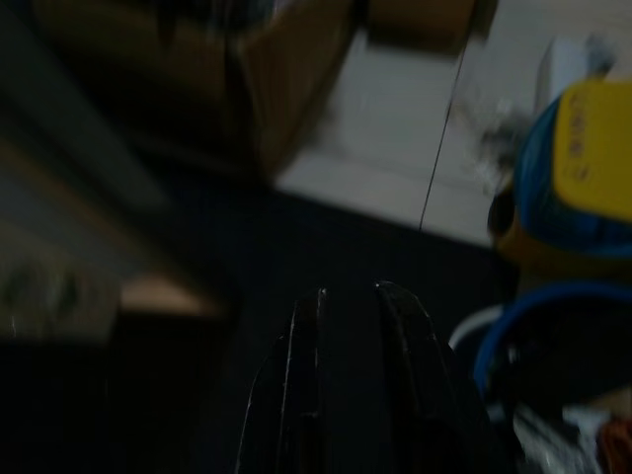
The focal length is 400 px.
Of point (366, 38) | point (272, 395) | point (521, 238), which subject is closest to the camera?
point (272, 395)

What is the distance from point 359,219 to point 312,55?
365 mm

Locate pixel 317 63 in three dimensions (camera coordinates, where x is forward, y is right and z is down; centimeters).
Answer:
(88.9, 0.5, -38.1)

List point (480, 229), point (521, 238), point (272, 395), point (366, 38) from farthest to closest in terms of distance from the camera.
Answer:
point (366, 38) > point (480, 229) > point (521, 238) > point (272, 395)

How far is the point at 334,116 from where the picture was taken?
95.6 cm

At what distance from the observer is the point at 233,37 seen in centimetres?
61.3

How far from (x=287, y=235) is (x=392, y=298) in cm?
74.6

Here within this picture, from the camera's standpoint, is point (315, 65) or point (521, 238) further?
point (315, 65)

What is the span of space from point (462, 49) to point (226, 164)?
0.662m

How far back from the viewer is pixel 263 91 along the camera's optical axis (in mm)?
725

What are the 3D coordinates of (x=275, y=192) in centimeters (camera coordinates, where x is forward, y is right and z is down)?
(88.4, -9.0, -9.1)

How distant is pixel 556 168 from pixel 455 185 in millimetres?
349

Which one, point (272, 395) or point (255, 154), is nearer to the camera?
point (272, 395)

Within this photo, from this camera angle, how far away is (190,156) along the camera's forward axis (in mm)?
951

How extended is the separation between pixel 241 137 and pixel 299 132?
0.622ft

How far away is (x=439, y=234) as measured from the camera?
815 mm

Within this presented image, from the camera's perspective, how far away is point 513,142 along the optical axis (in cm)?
88.3

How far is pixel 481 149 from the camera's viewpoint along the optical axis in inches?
34.80

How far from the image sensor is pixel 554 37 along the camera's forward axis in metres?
0.988

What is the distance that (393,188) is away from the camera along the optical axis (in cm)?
86.6

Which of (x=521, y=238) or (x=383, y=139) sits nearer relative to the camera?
(x=521, y=238)

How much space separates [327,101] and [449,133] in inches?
11.96

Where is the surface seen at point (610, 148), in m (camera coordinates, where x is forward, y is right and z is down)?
(0.511, 0.384, -0.110)
